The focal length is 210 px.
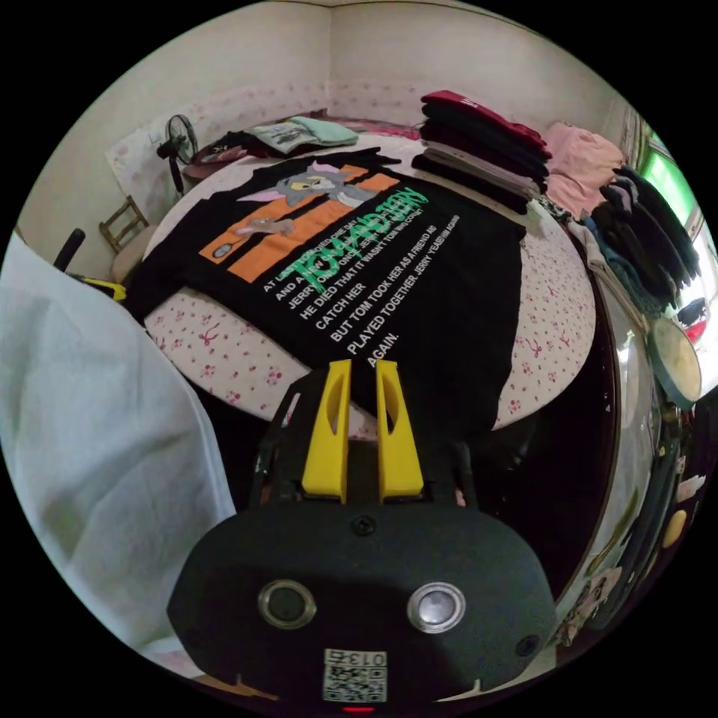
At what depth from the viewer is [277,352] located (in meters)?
0.221

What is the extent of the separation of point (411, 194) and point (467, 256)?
0.227 metres

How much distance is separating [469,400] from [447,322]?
96 mm

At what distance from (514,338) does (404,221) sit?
26.7 cm

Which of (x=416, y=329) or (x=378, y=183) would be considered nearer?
(x=416, y=329)

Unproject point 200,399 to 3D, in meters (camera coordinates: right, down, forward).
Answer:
(-0.185, 0.042, 0.199)

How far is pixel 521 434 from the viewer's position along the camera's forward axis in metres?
0.200

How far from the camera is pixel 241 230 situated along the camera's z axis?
1.004ft

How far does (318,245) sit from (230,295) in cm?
14.7

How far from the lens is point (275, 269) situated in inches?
10.39

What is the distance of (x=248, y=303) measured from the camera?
0.790 feet

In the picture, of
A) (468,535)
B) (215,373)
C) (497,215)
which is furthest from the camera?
(497,215)

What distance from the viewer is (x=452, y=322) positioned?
240 millimetres

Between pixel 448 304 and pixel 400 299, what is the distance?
6.4 cm

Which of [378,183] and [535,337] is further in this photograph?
[378,183]

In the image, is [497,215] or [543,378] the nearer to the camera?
[543,378]

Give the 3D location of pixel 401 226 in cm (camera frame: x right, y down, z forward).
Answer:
(7.0, -23.4, 30.9)

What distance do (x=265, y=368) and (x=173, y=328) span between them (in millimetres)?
179

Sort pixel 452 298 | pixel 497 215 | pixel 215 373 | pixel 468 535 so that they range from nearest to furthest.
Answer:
pixel 468 535, pixel 215 373, pixel 452 298, pixel 497 215

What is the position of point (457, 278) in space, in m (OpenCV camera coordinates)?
(0.140, -0.122, 0.269)

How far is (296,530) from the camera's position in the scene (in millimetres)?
42

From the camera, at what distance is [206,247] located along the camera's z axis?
0.964 ft

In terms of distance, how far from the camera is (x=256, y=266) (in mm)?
268
